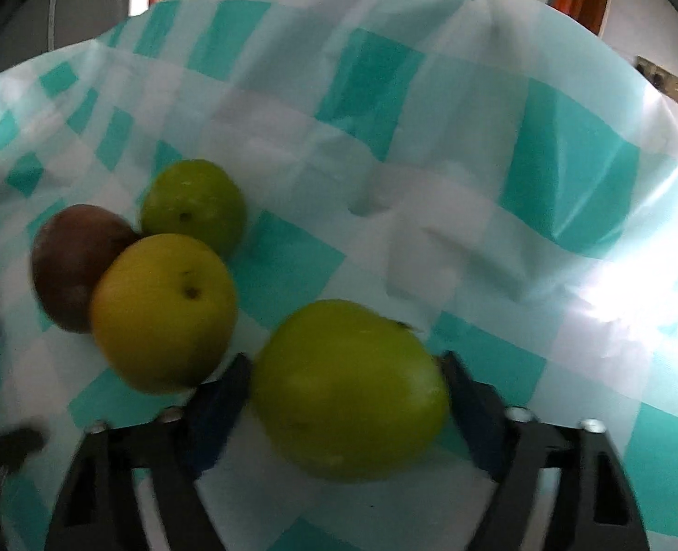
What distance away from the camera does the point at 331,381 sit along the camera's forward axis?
68mm

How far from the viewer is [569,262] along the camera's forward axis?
0.297 feet

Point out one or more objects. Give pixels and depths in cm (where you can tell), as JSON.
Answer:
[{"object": "big green fruit", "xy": [350, 393], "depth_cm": 6.7}, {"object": "red apple", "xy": [71, 264]}, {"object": "cloth", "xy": [438, 207], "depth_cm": 11.6}]

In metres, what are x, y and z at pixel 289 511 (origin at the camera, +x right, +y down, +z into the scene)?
(-0.019, 0.085, 0.076)

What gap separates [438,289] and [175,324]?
0.333 ft

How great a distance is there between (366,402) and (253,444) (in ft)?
0.189

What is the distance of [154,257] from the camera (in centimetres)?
7.6

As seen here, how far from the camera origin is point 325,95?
4.86 inches

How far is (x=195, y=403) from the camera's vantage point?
0.071 metres

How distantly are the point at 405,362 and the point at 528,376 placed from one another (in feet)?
0.202

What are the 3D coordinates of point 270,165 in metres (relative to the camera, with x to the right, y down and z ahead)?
(-0.036, -0.058, 0.139)

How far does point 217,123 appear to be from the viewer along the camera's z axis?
14.6 centimetres

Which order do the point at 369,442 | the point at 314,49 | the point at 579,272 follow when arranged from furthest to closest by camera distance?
1. the point at 314,49
2. the point at 579,272
3. the point at 369,442

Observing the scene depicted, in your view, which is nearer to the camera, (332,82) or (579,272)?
(579,272)

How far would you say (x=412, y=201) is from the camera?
4.81 inches

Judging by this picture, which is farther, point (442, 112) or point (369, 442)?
point (442, 112)

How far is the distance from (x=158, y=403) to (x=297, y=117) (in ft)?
0.496

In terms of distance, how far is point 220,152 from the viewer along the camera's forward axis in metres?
0.148
